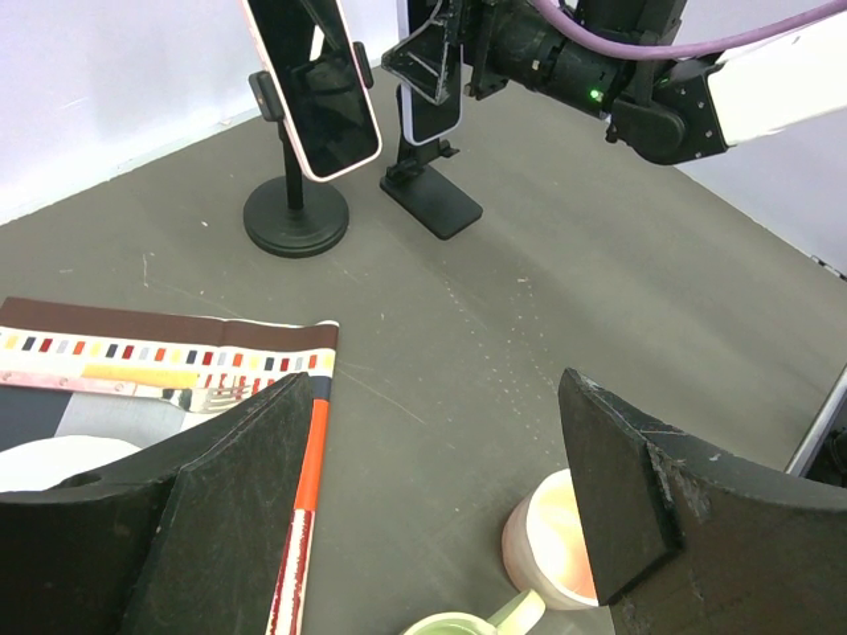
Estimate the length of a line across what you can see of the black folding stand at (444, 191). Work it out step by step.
Real span ≈ 11.7 cm
Edges: (398, 151), (476, 219)
Apparent span = √((476 - 398)² + (219 - 151)²) = 103 px
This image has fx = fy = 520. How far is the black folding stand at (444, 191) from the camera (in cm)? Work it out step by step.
Distance = focal length × real span / apparent span = 520 × 11.7 / 103 = 59.1 cm
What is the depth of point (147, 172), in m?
0.582
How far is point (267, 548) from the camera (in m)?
0.111
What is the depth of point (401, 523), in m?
0.416
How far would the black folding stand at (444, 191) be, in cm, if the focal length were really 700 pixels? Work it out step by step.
Distance = focal length × real span / apparent span = 700 × 11.7 / 103 = 79.5 cm
